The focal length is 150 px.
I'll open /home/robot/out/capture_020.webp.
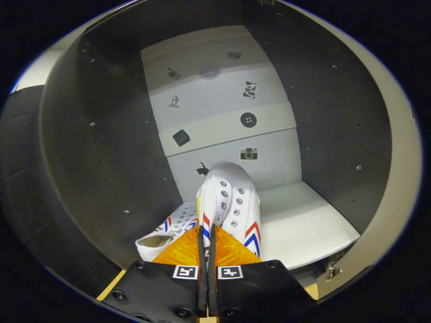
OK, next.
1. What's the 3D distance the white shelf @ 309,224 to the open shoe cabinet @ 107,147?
0.351 metres
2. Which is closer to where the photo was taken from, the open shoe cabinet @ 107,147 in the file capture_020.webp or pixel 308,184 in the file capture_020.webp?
the open shoe cabinet @ 107,147 in the file capture_020.webp
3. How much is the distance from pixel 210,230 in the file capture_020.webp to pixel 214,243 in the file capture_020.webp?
0.025 metres
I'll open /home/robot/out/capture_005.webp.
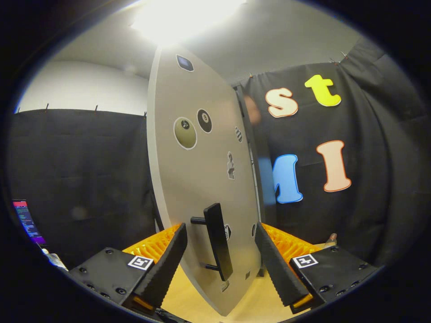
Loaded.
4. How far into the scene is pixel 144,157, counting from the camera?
1.250 metres
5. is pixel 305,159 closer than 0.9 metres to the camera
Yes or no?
yes
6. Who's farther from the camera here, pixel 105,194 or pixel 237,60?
pixel 237,60
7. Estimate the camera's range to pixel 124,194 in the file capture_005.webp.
0.988 metres
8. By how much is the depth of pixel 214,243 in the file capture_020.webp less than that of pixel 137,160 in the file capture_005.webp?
1.083 metres
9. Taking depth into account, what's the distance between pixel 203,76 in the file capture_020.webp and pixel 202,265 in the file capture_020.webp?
0.404 metres
